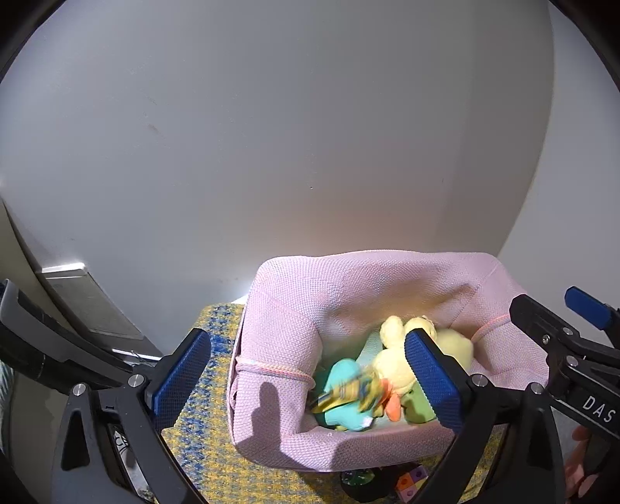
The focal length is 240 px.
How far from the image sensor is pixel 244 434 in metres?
0.13

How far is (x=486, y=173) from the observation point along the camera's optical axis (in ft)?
0.86

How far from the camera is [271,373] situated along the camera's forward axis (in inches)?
6.47

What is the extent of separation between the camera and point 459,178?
0.27 metres

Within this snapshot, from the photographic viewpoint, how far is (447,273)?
0.23m

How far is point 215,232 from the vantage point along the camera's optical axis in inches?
13.21

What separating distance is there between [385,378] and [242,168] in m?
0.30

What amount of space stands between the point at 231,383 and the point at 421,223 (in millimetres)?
328

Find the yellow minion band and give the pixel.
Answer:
[349,392]

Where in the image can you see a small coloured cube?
[413,479]

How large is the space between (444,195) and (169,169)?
1.256 feet

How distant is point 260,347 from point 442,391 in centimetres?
14.3

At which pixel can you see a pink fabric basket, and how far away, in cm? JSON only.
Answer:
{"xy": [279, 310], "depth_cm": 20.6}

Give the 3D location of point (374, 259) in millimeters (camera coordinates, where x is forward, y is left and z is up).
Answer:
(244, -72, 3)

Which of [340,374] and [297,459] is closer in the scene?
[297,459]

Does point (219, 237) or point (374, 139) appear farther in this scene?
point (219, 237)

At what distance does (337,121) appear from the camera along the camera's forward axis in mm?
232

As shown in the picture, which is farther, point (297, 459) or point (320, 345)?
point (320, 345)

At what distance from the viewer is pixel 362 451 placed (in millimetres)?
118

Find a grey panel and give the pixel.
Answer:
[85, 302]

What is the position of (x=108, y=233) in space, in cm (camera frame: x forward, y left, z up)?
(32.3, 36.2, 5.3)
